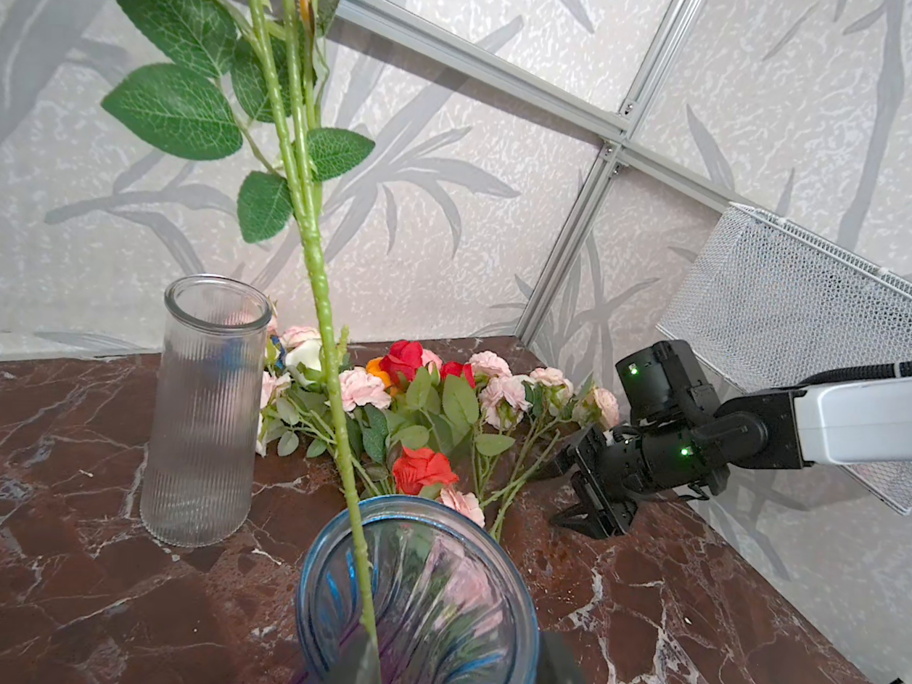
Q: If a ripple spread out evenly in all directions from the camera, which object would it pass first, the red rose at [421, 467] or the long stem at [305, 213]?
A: The long stem
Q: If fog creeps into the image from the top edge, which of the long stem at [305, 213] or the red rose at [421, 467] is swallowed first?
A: The long stem
